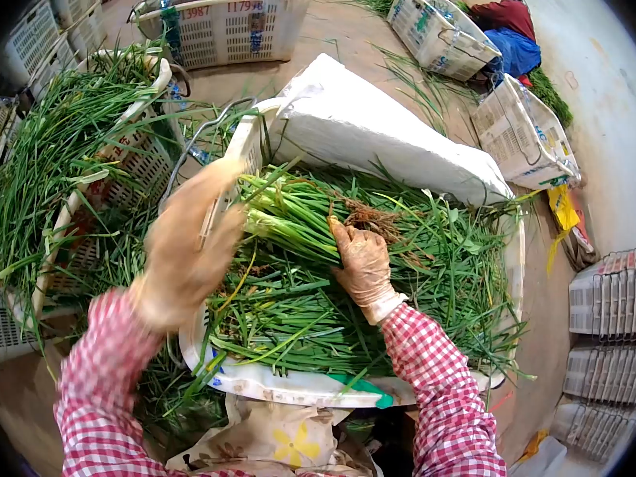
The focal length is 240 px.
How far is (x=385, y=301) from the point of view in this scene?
0.343m

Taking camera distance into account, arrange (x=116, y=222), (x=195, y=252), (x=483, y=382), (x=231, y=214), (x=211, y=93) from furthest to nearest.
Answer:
(x=211, y=93) → (x=116, y=222) → (x=483, y=382) → (x=231, y=214) → (x=195, y=252)

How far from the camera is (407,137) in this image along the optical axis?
1.336ft

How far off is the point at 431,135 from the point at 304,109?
26.6cm

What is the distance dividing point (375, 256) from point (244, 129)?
0.917 ft

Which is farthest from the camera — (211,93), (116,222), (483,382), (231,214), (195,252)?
(211,93)

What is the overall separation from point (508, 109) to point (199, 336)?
133.5 centimetres

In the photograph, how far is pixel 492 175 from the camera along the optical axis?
45.8 cm

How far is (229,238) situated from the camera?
7.32 inches

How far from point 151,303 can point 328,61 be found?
1.595 ft

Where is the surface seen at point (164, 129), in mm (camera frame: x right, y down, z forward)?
(-379, -270, 474)

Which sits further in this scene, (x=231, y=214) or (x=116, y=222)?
(x=116, y=222)

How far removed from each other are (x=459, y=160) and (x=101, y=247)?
0.885 meters

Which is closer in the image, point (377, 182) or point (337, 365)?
point (337, 365)

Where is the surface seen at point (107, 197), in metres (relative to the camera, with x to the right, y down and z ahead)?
(-0.461, -0.090, 0.379)

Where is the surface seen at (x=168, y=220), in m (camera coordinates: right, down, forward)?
(-0.111, -0.014, 0.158)

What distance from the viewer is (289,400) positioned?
0.943ft

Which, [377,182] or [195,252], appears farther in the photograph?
[377,182]

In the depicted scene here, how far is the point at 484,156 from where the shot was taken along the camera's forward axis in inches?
18.60

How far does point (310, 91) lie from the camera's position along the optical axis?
364 mm

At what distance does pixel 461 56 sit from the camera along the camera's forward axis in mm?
848

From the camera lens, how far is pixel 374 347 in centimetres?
42.8

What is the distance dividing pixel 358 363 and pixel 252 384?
215mm
